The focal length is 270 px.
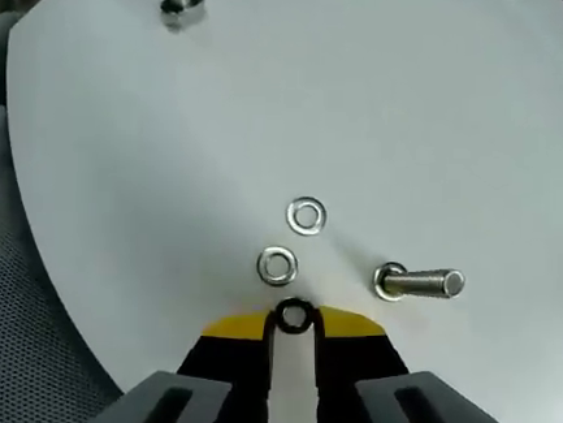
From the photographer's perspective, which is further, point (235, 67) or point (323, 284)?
point (235, 67)

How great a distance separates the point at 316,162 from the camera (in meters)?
0.145

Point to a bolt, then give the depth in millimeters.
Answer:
[420, 284], 87 millimeters

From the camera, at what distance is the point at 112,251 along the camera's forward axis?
133 millimetres

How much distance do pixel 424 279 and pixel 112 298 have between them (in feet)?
0.496

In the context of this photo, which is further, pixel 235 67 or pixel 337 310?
pixel 235 67

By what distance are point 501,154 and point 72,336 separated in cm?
31.0

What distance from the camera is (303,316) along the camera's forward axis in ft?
0.416

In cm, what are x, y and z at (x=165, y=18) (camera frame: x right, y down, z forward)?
(-9.4, -15.3, 16.7)

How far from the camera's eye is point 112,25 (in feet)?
0.576

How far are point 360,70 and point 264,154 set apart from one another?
0.088 m

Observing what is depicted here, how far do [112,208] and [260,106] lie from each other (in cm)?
10.6

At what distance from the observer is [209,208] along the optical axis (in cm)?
13.9

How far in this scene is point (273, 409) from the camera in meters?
0.116

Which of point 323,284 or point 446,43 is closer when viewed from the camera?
point 323,284

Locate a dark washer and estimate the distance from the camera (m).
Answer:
(293, 318), 0.127 m

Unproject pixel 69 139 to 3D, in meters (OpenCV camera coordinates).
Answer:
(-0.151, -0.047, 0.148)

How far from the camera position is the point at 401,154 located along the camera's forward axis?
0.147 metres

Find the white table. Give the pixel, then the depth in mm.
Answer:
[432, 74], 161 mm

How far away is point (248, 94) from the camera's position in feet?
0.507
